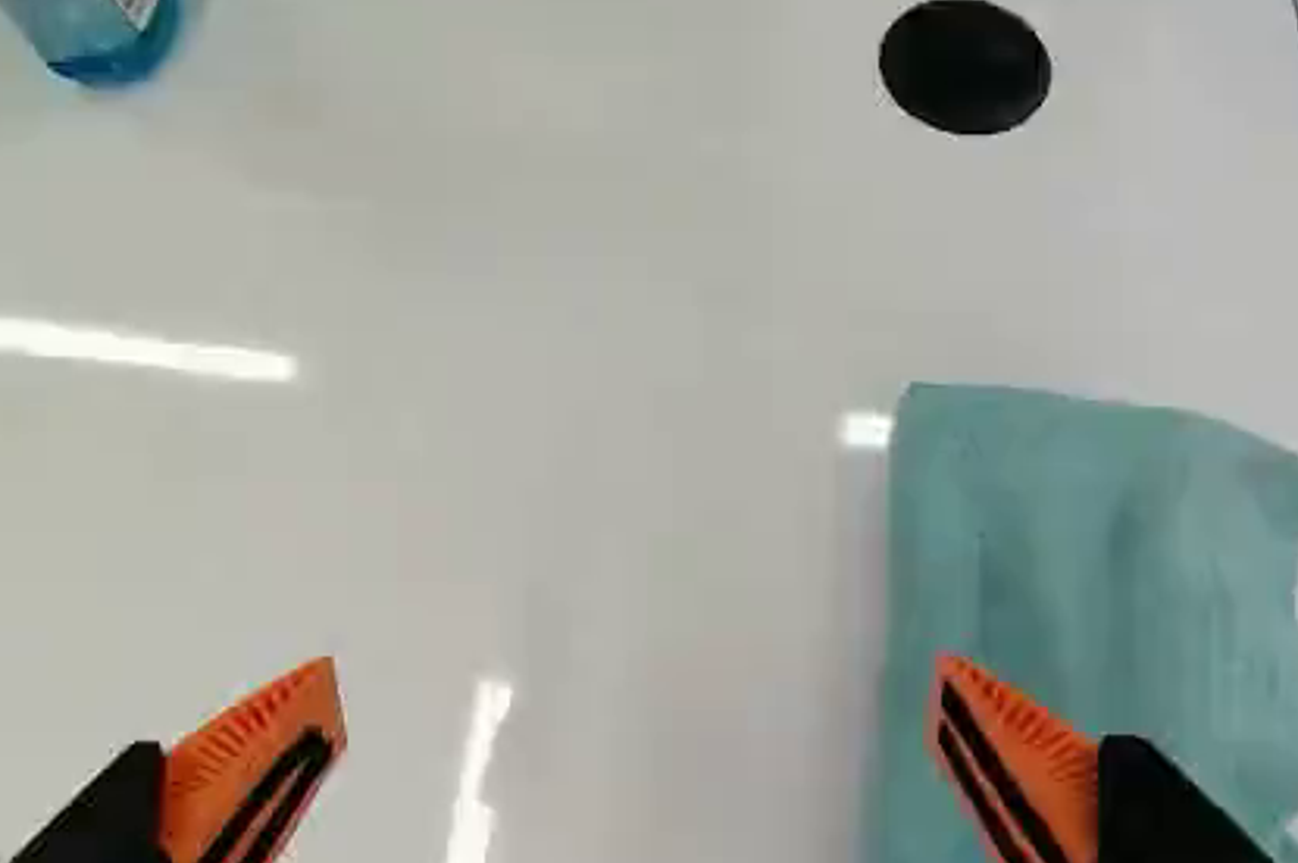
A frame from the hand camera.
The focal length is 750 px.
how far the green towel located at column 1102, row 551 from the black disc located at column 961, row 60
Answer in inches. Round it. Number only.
11
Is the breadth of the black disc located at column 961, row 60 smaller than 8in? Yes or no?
Yes.
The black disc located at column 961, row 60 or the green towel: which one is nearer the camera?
green towel
